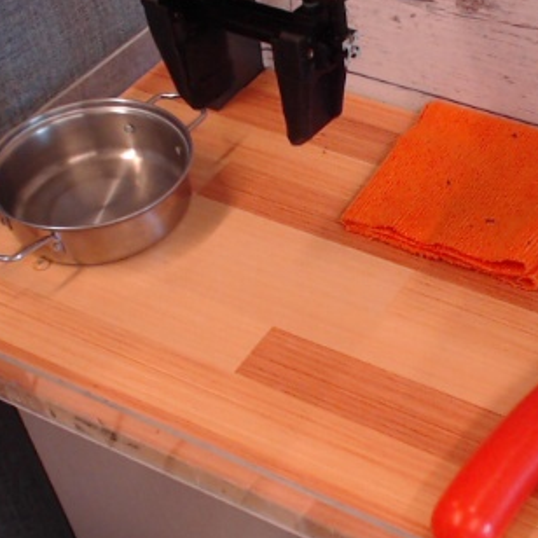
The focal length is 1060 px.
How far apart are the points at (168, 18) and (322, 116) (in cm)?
6.9
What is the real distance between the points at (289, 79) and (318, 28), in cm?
2.3
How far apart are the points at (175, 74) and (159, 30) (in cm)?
2.0
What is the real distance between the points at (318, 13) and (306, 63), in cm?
1.9
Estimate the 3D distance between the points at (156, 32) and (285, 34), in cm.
6.7
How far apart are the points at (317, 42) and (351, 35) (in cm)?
1.3
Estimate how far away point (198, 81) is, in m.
0.437
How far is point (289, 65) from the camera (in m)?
0.390
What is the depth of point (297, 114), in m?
0.407
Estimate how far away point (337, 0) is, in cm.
37.1
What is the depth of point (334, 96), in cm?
42.3
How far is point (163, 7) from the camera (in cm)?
40.8
